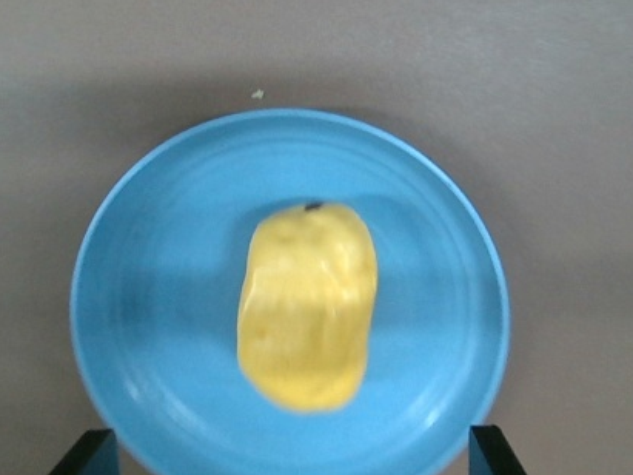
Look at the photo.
To reach the plate at column 145, row 358 from the image centre, should the gripper move towards or away from the image's right edge?
Options: away from | towards
away from
Is the plate at column 145, row 358 closer to the right or left edge of the photo?
Options: right | left
left
